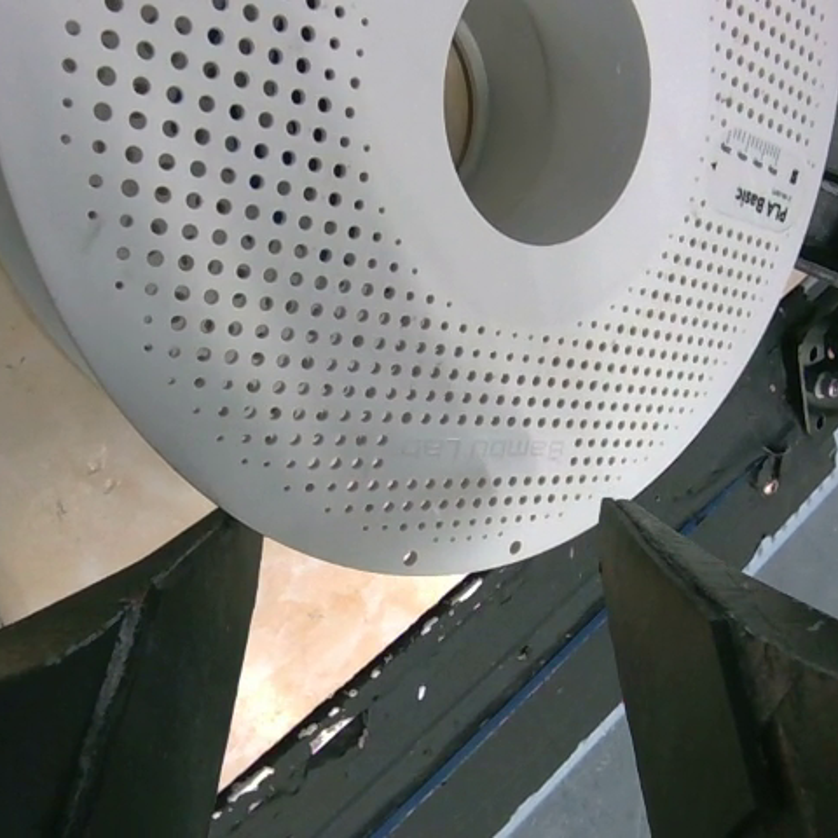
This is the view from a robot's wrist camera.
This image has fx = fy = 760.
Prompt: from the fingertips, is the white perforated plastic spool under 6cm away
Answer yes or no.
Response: Yes

